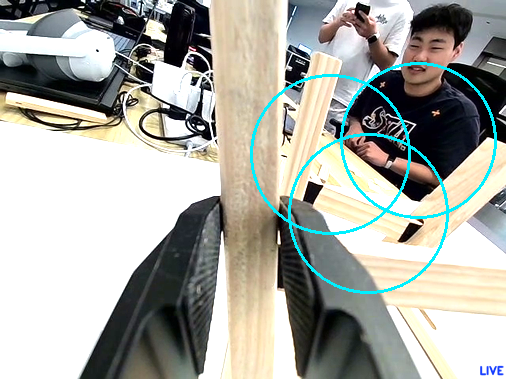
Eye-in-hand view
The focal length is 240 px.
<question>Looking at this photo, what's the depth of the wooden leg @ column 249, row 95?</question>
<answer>7.6 centimetres</answer>
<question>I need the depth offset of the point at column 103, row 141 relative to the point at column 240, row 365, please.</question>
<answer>26.6 centimetres</answer>
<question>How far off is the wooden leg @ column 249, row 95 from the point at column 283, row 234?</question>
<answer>4.8 centimetres</answer>
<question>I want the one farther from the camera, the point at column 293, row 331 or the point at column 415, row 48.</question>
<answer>The point at column 415, row 48</answer>
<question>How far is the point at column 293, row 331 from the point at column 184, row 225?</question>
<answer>4.5 centimetres</answer>
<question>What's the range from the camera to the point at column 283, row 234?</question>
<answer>8.4 centimetres</answer>
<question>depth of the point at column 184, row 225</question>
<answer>7.5 centimetres</answer>
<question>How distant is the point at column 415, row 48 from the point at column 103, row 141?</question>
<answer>105.4 centimetres</answer>
